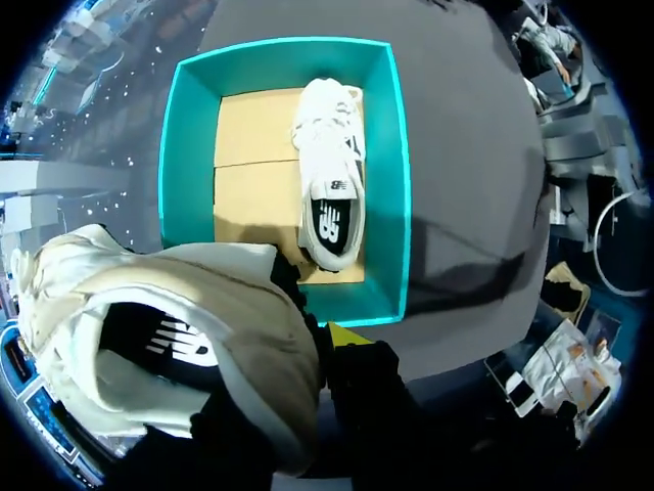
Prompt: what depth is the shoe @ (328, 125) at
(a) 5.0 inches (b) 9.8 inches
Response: b

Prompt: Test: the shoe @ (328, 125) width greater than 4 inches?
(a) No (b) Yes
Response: a

